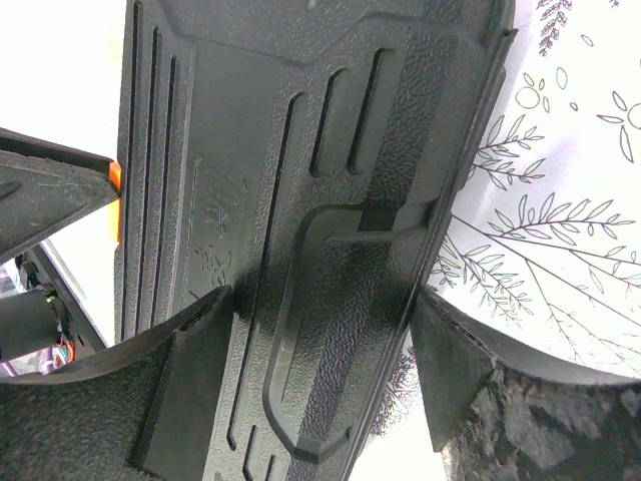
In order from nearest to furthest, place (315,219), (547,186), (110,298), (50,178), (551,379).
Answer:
1. (551,379)
2. (315,219)
3. (547,186)
4. (50,178)
5. (110,298)

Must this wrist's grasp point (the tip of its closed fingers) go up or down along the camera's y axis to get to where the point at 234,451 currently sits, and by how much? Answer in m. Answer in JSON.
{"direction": "down", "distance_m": 0.066}

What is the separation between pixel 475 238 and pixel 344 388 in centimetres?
7.5

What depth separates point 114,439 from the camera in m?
0.063

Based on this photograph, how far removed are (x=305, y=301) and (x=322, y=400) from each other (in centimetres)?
3.6

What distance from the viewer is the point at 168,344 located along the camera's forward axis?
88mm

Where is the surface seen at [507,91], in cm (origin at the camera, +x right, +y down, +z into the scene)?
(6.3, -5.3, 13.4)

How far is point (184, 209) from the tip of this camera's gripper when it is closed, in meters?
0.062

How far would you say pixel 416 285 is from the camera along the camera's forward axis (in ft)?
0.401

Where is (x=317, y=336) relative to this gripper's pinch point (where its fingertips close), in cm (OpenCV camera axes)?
(-0.1, 1.0, -2.7)

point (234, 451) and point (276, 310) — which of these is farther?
point (234, 451)

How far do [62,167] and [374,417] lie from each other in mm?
163

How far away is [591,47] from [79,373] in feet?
0.518

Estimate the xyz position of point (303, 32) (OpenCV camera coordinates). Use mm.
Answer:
(-5, -57, 104)

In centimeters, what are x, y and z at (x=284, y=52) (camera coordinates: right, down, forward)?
(-1.1, -5.4, 10.9)

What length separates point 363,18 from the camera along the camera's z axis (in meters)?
0.093

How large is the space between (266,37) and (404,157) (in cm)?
5.5

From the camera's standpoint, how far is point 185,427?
0.092 metres

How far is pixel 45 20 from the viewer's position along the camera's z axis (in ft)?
1.025

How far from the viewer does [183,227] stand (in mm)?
155

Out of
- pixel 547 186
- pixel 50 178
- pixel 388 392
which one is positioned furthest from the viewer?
pixel 388 392

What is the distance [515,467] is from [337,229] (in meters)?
0.067

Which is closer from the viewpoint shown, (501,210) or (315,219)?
(315,219)

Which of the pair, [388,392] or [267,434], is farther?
[388,392]

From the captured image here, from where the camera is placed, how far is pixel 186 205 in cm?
15.1

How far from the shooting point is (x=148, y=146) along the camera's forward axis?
15.8cm

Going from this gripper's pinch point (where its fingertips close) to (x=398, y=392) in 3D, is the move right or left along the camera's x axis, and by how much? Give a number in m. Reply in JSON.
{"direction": "right", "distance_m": 0.036}
